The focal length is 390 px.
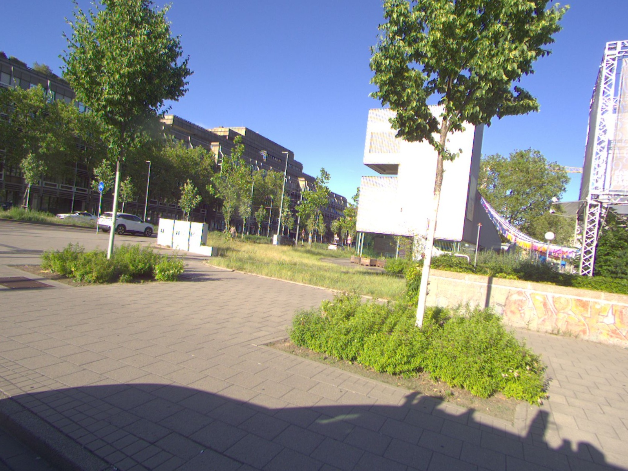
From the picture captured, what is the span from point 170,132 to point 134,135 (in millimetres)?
822

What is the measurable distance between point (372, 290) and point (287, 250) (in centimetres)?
2190

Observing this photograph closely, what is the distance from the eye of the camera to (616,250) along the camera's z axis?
13.8 metres

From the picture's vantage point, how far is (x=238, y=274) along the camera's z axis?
11.4 metres

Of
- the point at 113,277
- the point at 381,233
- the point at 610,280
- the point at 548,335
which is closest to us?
the point at 548,335

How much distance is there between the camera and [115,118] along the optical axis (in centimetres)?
866

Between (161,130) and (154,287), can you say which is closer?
(154,287)

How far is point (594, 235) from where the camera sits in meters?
12.8

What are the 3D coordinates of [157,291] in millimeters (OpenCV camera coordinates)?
(-3014, 1039, 7513)

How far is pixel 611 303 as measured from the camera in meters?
7.16

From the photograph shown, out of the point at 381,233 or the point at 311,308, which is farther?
the point at 381,233

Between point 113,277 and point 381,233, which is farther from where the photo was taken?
point 381,233

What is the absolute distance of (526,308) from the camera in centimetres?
786

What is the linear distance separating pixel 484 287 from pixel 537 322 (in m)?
1.19

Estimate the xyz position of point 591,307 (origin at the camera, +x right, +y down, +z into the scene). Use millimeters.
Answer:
(5325, 1332, 7303)

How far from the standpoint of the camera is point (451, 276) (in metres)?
8.65

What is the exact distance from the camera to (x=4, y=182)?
2254 inches

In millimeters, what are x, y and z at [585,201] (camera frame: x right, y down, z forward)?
(10005, -1215, 14131)

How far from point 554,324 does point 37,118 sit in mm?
62690

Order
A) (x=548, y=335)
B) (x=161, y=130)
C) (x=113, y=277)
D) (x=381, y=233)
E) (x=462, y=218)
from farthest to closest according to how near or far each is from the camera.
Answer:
(x=381, y=233) → (x=462, y=218) → (x=161, y=130) → (x=113, y=277) → (x=548, y=335)

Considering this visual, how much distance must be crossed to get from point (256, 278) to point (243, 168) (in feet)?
55.6

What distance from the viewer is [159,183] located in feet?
231

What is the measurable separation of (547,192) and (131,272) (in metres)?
68.6
